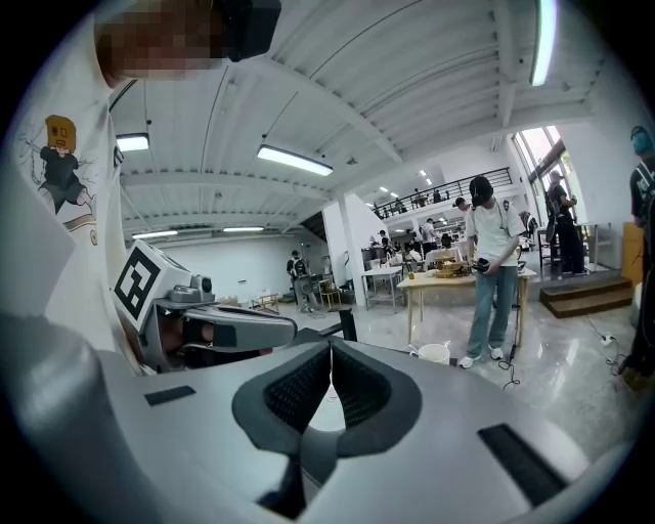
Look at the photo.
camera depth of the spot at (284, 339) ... 13.5 cm
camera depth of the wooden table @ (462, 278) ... 127.7 cm
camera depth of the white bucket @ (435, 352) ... 33.7 cm
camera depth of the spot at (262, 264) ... 495.1 cm
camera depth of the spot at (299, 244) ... 548.6 cm
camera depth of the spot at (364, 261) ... 374.6 cm
